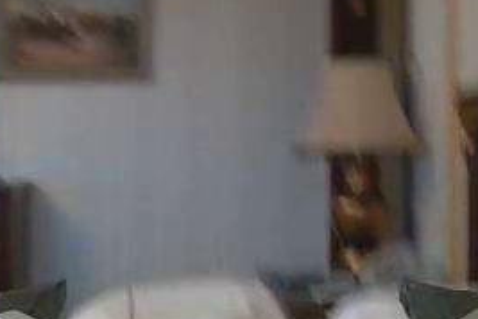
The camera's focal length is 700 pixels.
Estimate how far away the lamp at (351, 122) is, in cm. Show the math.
Real size ≈ 60.7 cm
Edges: (331, 60), (386, 231)
Apparent size = √((386 − 331)² + (231 − 60)²) = 180 px
Depth = focal length × real size ÷ apparent size = 700 × 60.7 ÷ 180 = 236.1 cm
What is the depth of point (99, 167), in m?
3.633
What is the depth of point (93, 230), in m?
3.621
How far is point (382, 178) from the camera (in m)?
2.671
